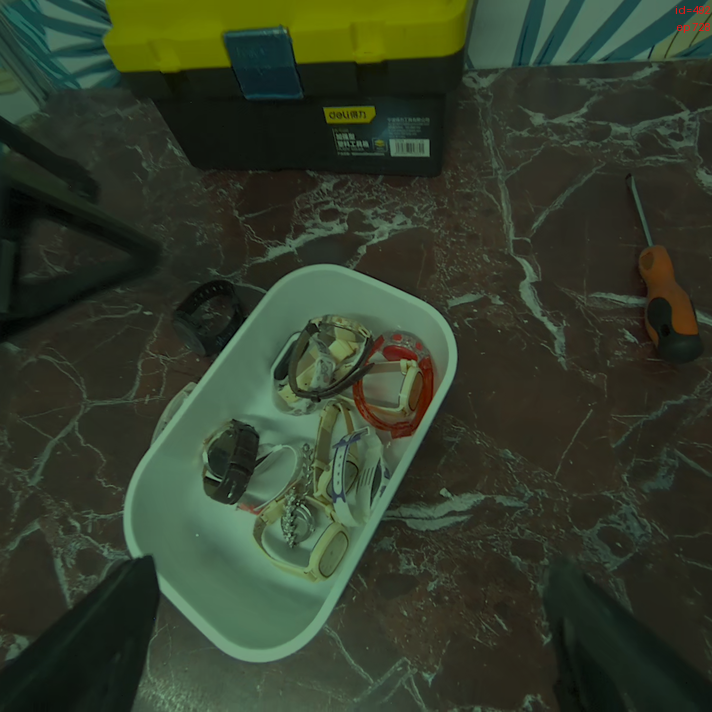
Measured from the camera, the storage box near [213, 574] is 11.6 inches away.
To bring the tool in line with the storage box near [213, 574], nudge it left.
